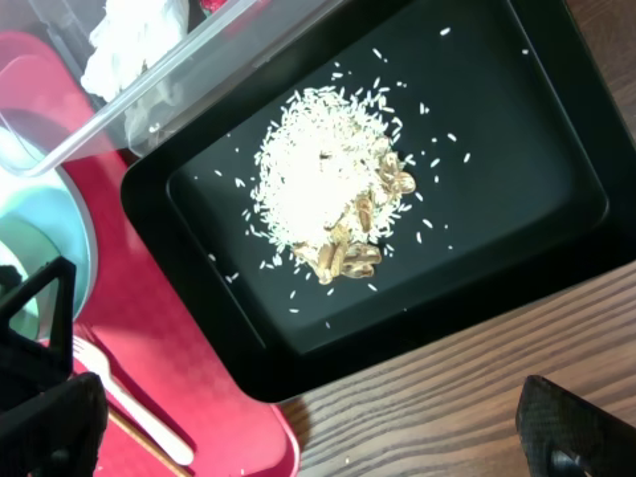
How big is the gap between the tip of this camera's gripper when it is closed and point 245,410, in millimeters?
284

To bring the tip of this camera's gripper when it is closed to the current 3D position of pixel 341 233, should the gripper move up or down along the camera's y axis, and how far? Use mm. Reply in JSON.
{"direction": "up", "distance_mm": 38}

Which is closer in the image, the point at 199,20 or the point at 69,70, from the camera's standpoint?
the point at 199,20

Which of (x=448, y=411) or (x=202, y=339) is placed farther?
(x=202, y=339)

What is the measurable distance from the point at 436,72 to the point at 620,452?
227 millimetres

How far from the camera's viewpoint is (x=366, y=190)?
10.66 inches

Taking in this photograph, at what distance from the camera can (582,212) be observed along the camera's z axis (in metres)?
0.25

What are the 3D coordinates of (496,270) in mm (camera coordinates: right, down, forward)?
(113, 21, 275)

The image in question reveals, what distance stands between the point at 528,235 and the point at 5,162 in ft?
0.96

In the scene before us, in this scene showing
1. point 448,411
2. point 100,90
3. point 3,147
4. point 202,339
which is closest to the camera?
point 3,147

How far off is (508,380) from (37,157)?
319 millimetres

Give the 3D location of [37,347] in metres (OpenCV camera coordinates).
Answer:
(-0.171, 0.067, 0.257)

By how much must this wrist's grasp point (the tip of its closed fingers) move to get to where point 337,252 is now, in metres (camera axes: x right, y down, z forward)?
(0.014, -0.026, 0.185)

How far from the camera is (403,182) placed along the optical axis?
270 millimetres

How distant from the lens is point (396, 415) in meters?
0.32

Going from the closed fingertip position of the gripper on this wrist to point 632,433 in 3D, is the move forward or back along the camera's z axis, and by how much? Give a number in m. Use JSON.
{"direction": "back", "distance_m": 0.028}

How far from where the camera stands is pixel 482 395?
0.30 meters

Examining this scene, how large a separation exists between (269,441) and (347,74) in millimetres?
290

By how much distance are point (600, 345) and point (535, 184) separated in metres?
0.11

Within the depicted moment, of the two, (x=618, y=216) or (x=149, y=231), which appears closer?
(x=618, y=216)

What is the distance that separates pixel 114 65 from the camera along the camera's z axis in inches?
10.37

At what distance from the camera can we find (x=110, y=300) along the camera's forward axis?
1.162 feet

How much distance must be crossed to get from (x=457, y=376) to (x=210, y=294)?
0.19 metres

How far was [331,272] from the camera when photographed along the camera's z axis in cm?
28.3

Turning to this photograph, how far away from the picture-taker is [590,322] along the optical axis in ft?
0.89

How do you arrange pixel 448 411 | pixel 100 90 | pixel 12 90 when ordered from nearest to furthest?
pixel 12 90, pixel 100 90, pixel 448 411

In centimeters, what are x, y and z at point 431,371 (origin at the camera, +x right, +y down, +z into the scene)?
(8.0, 9.5, 30.7)
